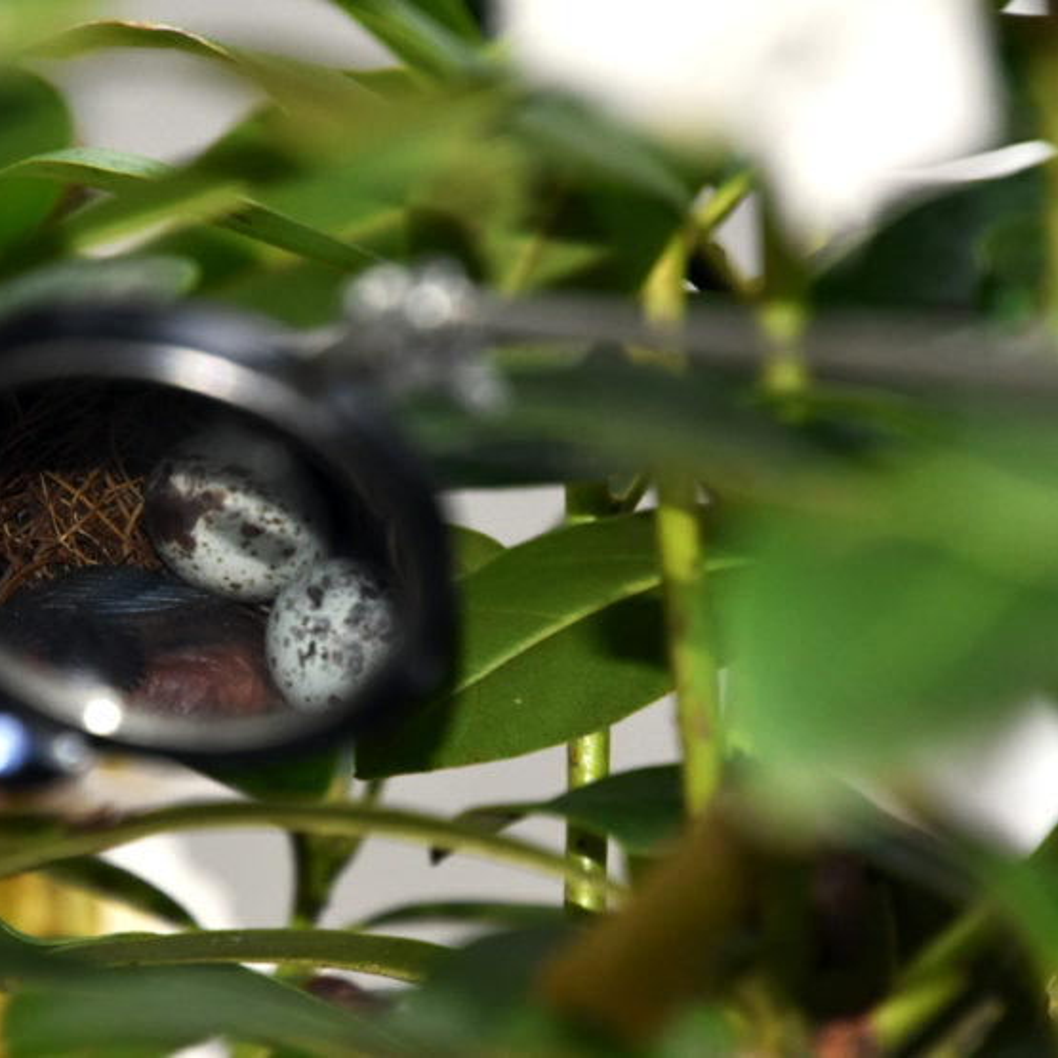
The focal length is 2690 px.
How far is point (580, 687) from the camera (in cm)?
21.3
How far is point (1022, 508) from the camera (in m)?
0.121
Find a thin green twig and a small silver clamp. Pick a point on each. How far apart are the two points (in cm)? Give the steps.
Thin green twig: pixel (590, 742), depth ≈ 23.3 cm
Small silver clamp: pixel (422, 334), depth ≈ 13.2 cm
Difference in the image plane ≈ 3.7 cm
Depth difference = 23.3 - 13.2 = 10.1 cm
Distance = √(difference in the image plane² + depth difference²) = √(3.7² + 10.1²) = 10.8 cm
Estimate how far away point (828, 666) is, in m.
0.118
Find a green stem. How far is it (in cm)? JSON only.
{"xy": [689, 530], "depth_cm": 18.6}
